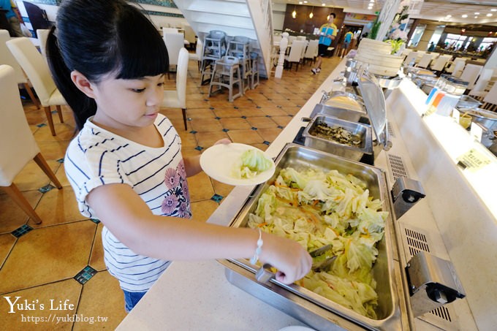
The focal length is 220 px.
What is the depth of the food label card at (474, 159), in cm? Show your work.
Opposite edges: (457, 165), (484, 154)
True size ~ 13.9 cm
Apparent size = sqrt((484 - 457)**2 + (165 - 154)**2) = 29 px
Distance = focal length * true size / apparent size = 220 * 13.9 / 29 = 105.4 cm
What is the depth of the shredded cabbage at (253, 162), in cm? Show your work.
Opposite edges: (236, 164), (273, 164)
True size ~ 16.2 cm
Apparent size = 273 - 236 = 37 px
Distance = focal length * true size / apparent size = 220 * 16.2 / 37 = 96.3 cm
